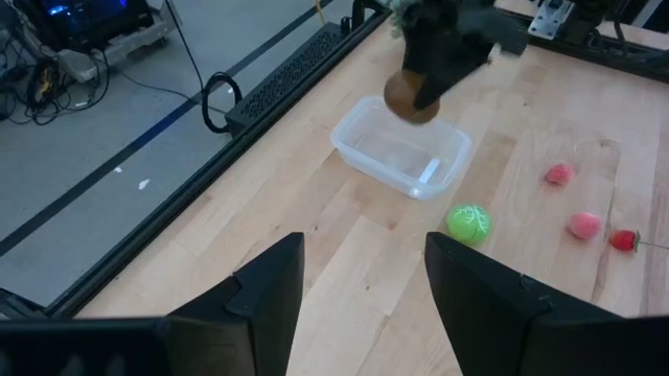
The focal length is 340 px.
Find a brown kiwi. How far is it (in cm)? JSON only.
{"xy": [402, 84], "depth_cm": 35.0}
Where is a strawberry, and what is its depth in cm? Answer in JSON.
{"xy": [625, 239], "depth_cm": 41.1}
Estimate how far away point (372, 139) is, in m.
0.53
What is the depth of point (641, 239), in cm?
42.7
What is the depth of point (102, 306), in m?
0.38
